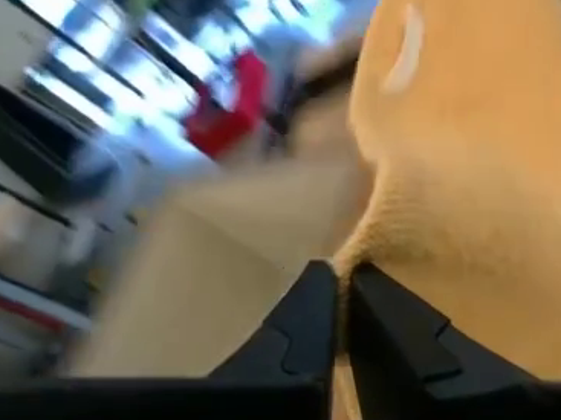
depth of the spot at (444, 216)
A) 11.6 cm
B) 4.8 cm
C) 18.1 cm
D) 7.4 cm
A
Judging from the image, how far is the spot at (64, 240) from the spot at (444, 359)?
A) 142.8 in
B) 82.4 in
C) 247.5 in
A
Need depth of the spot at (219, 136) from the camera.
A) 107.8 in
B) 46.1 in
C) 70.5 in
A
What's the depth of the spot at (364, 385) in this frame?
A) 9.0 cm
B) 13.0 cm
A
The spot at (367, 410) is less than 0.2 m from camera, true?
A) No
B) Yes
B
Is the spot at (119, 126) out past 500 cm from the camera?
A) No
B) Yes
A
